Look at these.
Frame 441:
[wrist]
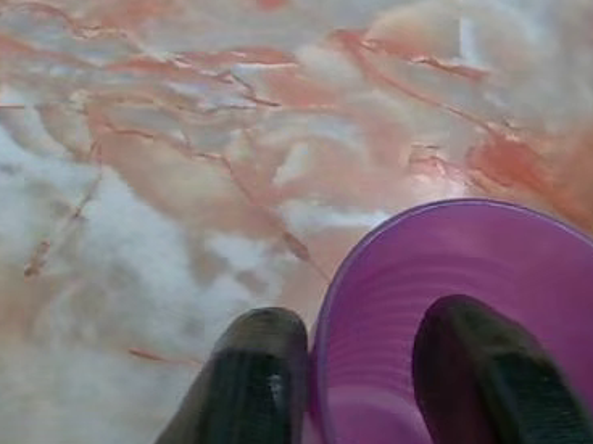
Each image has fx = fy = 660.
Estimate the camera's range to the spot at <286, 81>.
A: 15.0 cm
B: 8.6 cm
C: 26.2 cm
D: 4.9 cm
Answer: C
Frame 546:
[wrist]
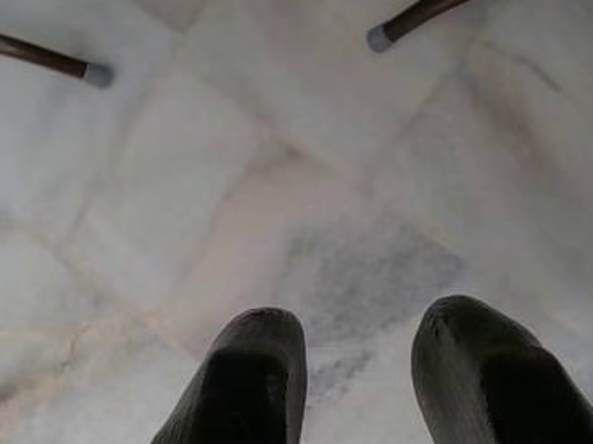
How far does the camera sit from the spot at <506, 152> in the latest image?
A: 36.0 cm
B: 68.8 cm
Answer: B
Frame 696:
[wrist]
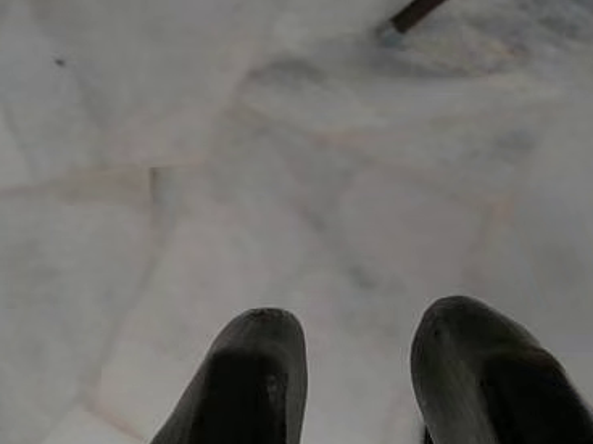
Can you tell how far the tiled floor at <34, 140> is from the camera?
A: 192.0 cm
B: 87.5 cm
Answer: B
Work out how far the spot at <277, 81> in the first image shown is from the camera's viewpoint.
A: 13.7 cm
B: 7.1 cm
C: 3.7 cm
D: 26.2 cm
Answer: D
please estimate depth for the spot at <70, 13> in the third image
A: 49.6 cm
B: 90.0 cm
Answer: B
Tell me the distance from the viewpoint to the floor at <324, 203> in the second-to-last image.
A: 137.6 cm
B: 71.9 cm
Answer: B
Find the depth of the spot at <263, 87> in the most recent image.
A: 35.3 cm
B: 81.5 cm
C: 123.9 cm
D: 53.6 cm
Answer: B
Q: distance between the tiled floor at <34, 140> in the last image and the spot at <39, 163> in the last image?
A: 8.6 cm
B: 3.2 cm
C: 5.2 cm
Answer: B
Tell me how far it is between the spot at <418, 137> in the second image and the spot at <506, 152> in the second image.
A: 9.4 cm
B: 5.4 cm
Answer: A
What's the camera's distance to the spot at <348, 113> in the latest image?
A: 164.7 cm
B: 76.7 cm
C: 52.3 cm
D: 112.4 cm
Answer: B
